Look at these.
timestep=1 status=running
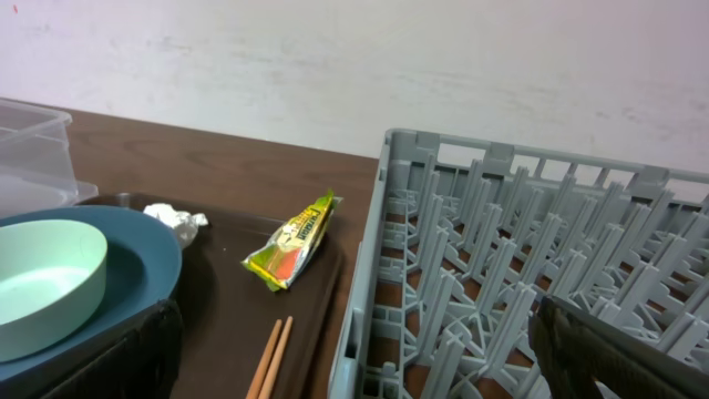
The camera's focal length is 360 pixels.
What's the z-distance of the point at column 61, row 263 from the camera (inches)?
12.1 inches
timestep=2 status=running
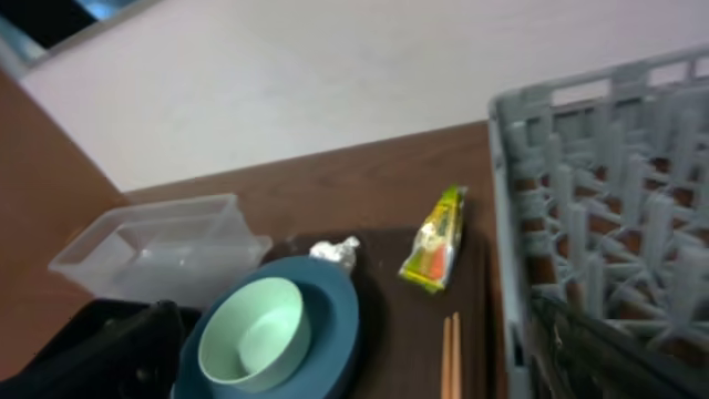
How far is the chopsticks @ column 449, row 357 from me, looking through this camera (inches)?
12.3 inches
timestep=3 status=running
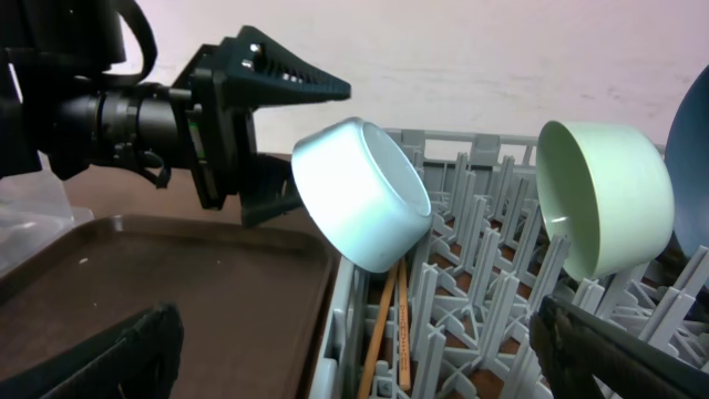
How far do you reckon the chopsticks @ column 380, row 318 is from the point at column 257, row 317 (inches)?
4.2 inches
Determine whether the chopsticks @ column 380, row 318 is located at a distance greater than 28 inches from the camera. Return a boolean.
false
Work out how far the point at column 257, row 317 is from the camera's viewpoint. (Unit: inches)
12.2 inches
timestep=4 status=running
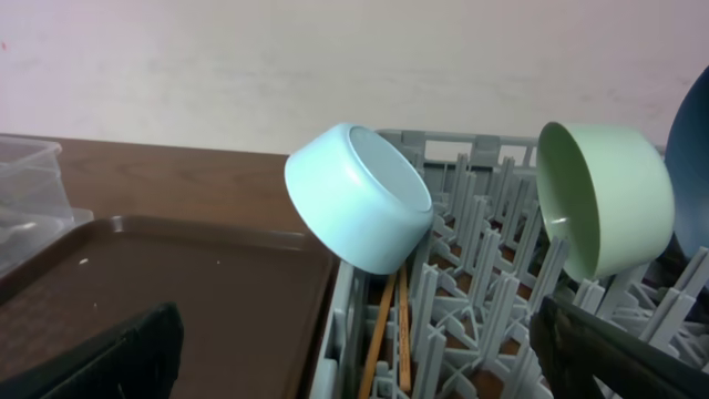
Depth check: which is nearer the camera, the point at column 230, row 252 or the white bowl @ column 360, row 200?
the white bowl @ column 360, row 200
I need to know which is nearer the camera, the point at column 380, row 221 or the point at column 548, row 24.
the point at column 380, row 221
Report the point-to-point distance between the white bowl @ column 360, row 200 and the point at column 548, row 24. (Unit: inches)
17.7 inches
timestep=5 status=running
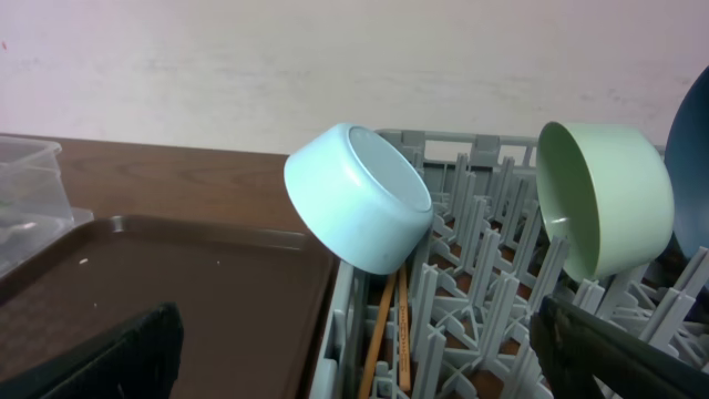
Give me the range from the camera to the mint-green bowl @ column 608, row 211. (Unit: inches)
8.0 inches
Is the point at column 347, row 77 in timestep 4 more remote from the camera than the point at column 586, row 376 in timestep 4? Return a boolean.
true
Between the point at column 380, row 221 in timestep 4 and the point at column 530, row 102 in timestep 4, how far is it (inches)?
17.1 inches
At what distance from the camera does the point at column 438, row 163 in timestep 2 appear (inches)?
21.6 inches
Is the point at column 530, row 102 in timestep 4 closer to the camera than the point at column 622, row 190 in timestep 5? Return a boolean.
false
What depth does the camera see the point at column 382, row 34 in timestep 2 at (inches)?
21.7 inches
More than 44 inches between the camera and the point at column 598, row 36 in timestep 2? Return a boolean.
false
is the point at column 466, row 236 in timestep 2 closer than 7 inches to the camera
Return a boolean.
false
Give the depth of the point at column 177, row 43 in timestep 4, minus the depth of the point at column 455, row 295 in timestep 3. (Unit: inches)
9.8 inches
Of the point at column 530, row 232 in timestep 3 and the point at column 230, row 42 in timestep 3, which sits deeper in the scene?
the point at column 530, row 232 in timestep 3
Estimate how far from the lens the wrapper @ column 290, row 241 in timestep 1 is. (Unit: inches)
14.6 inches
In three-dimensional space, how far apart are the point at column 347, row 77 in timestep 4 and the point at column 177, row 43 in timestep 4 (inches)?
11.0 inches
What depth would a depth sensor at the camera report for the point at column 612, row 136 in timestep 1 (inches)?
21.0 inches
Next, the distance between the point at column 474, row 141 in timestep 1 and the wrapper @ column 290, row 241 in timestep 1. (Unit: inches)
10.1 inches
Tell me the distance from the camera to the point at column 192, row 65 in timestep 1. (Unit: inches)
23.4 inches
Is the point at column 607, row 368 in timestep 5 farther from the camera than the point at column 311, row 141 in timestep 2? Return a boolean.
false
